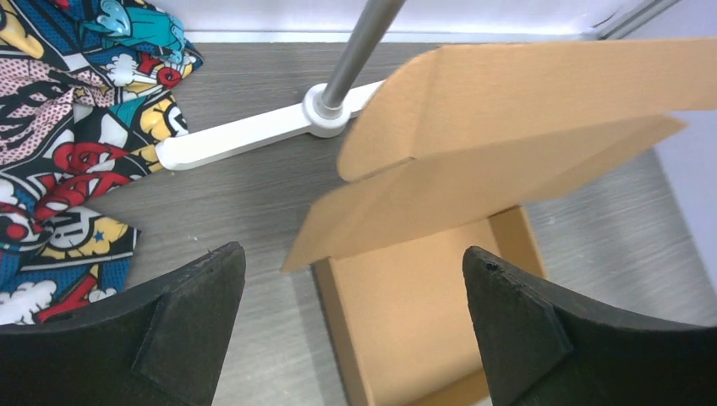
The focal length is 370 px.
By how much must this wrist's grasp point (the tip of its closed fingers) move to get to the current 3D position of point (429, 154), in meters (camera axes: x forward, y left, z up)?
(0.048, -0.041, 0.045)

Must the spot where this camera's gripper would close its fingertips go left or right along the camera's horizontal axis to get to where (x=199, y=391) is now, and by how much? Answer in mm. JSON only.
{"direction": "left", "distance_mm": 44}

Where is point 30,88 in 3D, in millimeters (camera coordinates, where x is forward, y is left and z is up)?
(332, 302, 107)

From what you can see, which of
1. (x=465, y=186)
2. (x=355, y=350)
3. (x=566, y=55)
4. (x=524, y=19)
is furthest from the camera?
(x=524, y=19)

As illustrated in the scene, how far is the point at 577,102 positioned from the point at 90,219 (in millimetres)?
403

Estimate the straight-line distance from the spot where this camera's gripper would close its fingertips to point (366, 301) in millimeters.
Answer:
284

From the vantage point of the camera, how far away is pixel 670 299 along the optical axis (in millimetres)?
603

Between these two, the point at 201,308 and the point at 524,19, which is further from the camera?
the point at 524,19

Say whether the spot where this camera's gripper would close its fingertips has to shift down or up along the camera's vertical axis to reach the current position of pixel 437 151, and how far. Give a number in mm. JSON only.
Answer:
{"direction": "up", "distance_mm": 47}

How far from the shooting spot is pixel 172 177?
0.38 metres

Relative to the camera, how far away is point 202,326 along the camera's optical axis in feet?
0.35

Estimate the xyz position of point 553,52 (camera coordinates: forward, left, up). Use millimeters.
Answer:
(189, -102, 80)

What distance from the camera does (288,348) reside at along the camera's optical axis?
376 mm

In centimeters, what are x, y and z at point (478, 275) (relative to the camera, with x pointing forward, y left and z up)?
(12.7, -4.2, -2.4)

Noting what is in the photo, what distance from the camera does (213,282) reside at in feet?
0.38

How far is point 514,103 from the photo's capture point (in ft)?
0.65

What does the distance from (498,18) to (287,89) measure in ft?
1.25

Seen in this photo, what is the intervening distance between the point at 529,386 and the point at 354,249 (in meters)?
0.30

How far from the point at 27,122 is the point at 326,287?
314 mm

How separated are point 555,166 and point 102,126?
433 millimetres

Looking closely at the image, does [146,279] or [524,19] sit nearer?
[146,279]

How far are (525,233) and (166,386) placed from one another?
1.474ft

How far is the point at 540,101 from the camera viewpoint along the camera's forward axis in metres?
0.21

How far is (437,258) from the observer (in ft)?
1.52

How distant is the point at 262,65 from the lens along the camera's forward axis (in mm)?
445

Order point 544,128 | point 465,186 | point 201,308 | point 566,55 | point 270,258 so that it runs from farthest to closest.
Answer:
1. point 270,258
2. point 465,186
3. point 544,128
4. point 566,55
5. point 201,308

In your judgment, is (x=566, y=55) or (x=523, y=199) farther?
(x=523, y=199)
